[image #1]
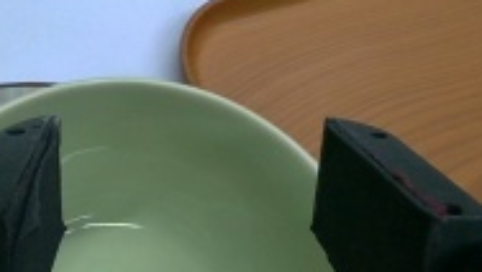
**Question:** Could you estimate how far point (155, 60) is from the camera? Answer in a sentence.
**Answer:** That's 23.2 cm.

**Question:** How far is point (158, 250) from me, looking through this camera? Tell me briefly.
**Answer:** 18.2 cm, roughly.

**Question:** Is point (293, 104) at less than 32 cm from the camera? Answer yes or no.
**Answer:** yes

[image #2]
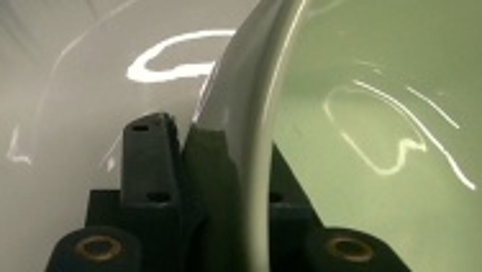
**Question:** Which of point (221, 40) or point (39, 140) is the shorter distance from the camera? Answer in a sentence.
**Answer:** Point (39, 140) is closest.

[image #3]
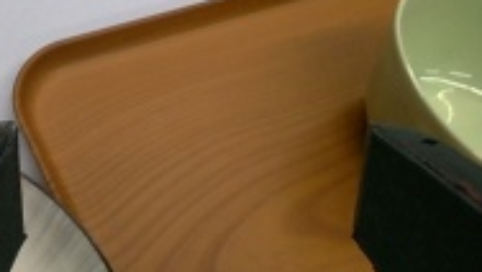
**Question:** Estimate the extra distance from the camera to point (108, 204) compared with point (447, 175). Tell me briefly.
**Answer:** Just about 13.3 cm.

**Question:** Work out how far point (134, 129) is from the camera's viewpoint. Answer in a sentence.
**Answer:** It's 24.3 cm away.

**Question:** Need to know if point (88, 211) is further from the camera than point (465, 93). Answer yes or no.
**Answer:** no

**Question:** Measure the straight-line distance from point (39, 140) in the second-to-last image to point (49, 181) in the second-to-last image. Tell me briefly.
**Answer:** roughly 1.0 cm

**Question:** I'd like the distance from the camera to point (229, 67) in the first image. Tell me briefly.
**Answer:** Maybe 23.8 cm.

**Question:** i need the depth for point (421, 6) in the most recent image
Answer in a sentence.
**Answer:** It's about 27.4 cm away.

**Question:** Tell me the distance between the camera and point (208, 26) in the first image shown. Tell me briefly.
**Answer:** Around 24.2 cm.

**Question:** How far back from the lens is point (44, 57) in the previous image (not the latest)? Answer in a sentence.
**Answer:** The depth is 12.8 cm.

